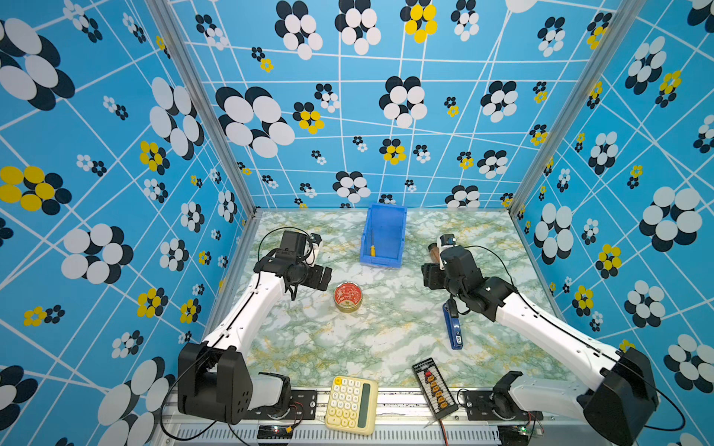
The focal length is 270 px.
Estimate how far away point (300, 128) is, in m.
0.975
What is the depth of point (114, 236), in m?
0.592
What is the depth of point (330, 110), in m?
0.926
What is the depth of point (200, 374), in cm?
45.4
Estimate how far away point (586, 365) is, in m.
0.424
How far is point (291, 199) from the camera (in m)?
1.229
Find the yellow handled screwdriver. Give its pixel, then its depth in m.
(373, 251), 1.063 m
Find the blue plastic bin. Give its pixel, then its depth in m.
(385, 231), 1.165 m
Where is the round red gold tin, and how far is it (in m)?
(348, 296), 0.920 m
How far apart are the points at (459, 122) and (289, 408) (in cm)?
103.5
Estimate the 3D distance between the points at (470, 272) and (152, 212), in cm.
80.9
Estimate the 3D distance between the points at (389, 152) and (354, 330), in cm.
66.2
